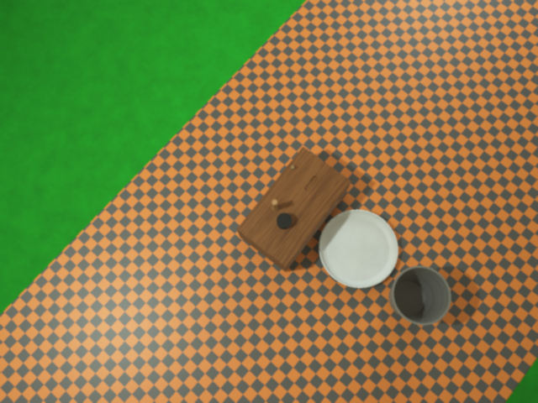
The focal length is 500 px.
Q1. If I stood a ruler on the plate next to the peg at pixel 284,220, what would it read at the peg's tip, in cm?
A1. around 1.5 centimetres

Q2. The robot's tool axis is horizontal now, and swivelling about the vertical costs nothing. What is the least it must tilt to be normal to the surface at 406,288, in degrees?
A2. around 90°

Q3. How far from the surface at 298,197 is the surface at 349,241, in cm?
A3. around 12.7 centimetres

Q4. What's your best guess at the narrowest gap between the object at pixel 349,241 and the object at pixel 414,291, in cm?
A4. around 1.5 centimetres

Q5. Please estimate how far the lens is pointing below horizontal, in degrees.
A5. around 76°

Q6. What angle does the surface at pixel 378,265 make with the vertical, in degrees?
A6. around 90°

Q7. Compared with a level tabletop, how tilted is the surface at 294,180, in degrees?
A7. around 0°

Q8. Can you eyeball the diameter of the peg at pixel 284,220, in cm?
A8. around 2.4 centimetres

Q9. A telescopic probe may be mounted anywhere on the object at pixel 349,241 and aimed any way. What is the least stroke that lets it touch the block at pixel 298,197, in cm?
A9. around 0.7 centimetres

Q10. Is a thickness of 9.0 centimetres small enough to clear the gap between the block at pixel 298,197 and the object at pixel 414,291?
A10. yes

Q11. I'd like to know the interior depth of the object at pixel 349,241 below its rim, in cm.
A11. around 1.1 centimetres

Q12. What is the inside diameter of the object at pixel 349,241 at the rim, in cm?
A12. around 12.9 centimetres

